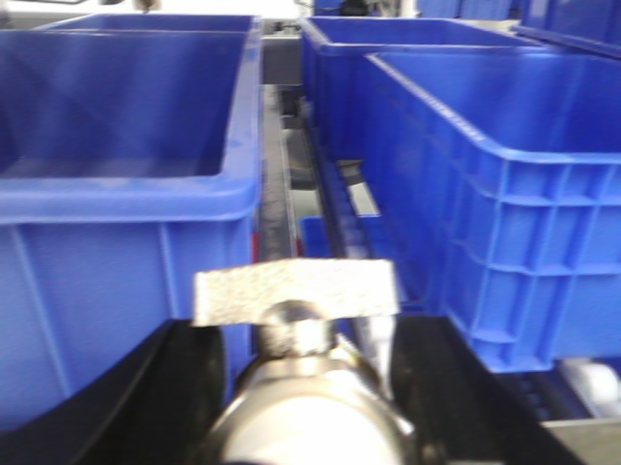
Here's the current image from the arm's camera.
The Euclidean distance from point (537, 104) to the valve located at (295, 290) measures 70.5 centimeters.
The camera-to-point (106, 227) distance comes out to 22.7 centimeters.
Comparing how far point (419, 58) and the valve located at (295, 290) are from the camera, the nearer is the valve located at (295, 290).
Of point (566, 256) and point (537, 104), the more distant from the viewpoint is point (537, 104).
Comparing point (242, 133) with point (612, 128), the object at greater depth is point (612, 128).
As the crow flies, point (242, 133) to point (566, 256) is 21.9 centimeters.
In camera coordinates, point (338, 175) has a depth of 63.9 centimeters.
